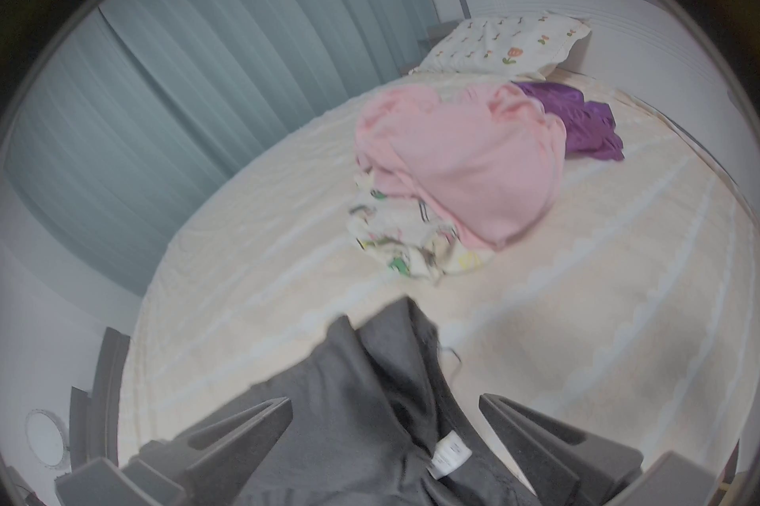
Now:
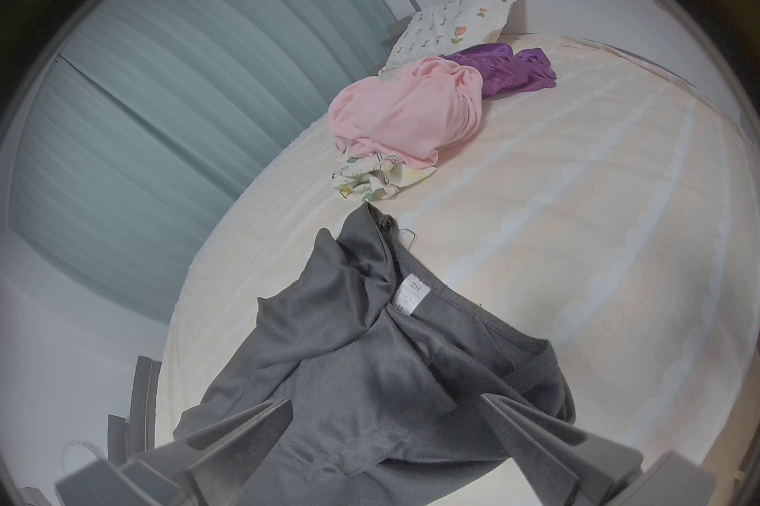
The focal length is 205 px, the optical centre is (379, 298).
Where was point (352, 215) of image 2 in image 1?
[385, 312]
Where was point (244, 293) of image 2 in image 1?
[221, 330]
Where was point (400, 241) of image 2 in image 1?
[441, 366]
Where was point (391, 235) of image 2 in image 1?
[432, 357]
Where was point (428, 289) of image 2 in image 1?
[469, 452]
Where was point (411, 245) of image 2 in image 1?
[454, 377]
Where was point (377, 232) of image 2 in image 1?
[419, 358]
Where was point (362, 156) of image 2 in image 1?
[394, 196]
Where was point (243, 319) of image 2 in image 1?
[219, 368]
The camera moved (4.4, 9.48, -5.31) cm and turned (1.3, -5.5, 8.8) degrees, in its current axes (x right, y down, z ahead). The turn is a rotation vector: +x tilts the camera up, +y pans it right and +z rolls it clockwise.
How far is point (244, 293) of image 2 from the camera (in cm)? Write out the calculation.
In image 1: (221, 330)
Lens distortion: too large to triangulate
Estimated depth ≈ 32.7 cm
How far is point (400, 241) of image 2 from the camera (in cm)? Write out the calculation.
In image 1: (441, 366)
Lens distortion: small
With the camera's turn undone = (441, 366) rotated by (-1.3, 5.5, -8.8) degrees = (474, 362)
Disparity in y = 362 - 241 = 121 px
Pixels from centre = 362 - 298 = 64 px
Depth = (focal length * move down - pixels from centre * move ahead) / disparity = (205 * 9.48 - 64 * (-5.31)) / 121 = (1943.4 - (-339.84)) / 121 = 2283.24 / 121 = 18.9 cm
